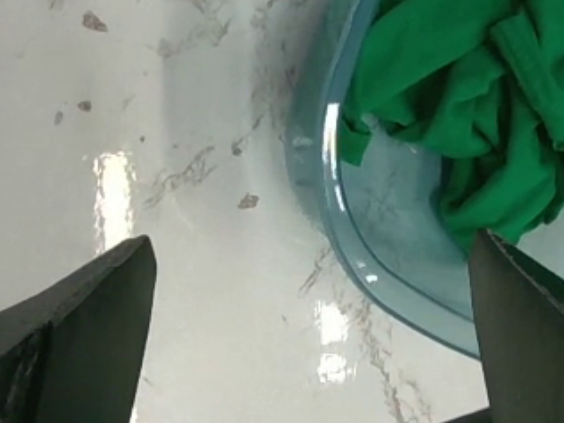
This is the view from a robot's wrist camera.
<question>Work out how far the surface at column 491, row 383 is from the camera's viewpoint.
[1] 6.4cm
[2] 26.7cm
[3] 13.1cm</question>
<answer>[3] 13.1cm</answer>
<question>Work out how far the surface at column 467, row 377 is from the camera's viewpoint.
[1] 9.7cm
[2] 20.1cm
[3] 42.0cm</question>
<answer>[3] 42.0cm</answer>
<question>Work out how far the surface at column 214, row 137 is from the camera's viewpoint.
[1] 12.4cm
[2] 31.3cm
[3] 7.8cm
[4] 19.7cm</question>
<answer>[2] 31.3cm</answer>
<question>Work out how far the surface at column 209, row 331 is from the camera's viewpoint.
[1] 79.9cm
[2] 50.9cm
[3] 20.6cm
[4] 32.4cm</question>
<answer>[4] 32.4cm</answer>
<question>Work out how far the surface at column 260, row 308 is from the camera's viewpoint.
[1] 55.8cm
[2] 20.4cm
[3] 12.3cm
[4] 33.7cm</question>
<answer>[4] 33.7cm</answer>
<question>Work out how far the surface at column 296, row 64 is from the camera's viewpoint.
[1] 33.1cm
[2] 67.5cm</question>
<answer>[1] 33.1cm</answer>
